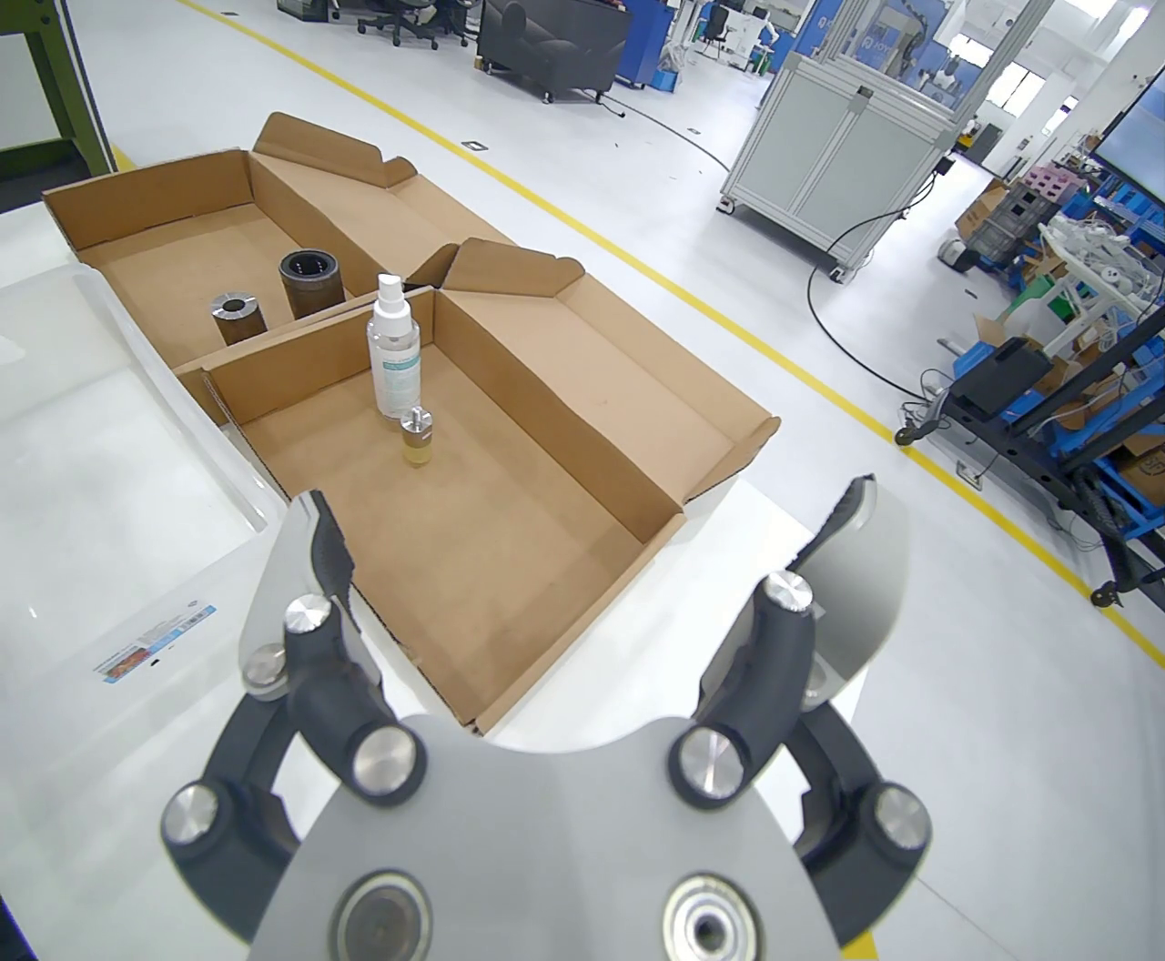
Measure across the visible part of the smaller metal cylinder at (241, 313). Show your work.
Actual size ~ 3.8 cm
Opposite edges: (216, 324), (259, 307)
Size in the image = sqrt((259 - 216)**2 + (324 - 307)**2) = 46 px
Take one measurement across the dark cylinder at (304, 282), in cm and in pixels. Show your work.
Actual size ~ 5.2 cm
Opposite edges: (284, 289), (341, 271)
Size in the image = sqrt((341 - 284)**2 + (289 - 271)**2) = 60 px
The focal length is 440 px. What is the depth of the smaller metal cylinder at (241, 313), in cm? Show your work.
Distance = focal length * actual size / size in the image = 440 * 3.8 / 46 = 36.3 cm
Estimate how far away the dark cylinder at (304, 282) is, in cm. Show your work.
Distance = focal length * actual size / size in the image = 440 * 5.2 / 60 = 38.1 cm
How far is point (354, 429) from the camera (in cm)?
39.5
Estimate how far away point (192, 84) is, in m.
2.02
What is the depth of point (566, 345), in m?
0.48
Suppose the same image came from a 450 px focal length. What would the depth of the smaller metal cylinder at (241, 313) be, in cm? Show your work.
Distance = focal length * actual size / size in the image = 450 * 3.8 / 46 = 37.2 cm
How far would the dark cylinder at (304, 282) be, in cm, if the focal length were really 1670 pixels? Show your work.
Distance = focal length * actual size / size in the image = 1670 * 5.2 / 60 = 144.7 cm
